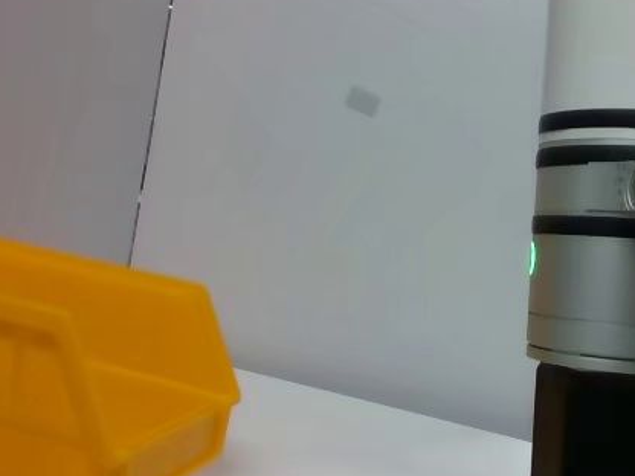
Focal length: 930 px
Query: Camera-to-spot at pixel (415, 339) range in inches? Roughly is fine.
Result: Roughly 34 inches
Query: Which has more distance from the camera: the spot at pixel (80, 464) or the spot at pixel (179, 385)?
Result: The spot at pixel (179, 385)
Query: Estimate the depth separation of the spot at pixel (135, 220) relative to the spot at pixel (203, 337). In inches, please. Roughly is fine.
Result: Roughly 14 inches
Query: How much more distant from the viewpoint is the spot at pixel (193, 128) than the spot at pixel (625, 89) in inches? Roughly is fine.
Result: Roughly 22 inches
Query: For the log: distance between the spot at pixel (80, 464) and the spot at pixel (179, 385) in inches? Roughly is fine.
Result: Roughly 5 inches
